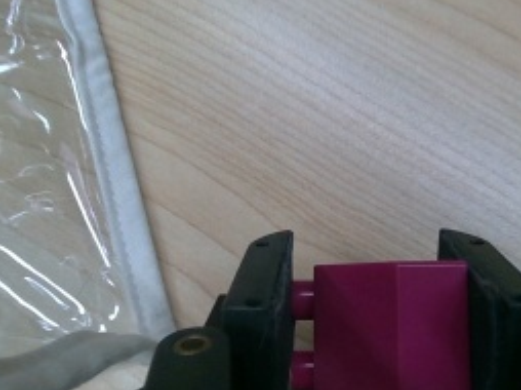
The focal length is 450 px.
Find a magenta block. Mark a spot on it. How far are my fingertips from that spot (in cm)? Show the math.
Where the fingertips would meet: at (362, 260), depth ≈ 11.2 cm
Magenta block: at (390, 306), depth ≈ 8.1 cm
Forward = object depth − fingertip depth = 8.1 − 11.2 = -3.1 cm
Right of the fingertips ≈ 0.3 cm
Down from the fingertips ≈ 0.7 cm
Total distance = √(forward² + right² + down²) = √((-3.1)² + 0.3² + 0.7²) = 3.2 cm
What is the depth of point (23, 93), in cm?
14.0
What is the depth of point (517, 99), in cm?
13.4
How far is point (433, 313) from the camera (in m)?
0.08
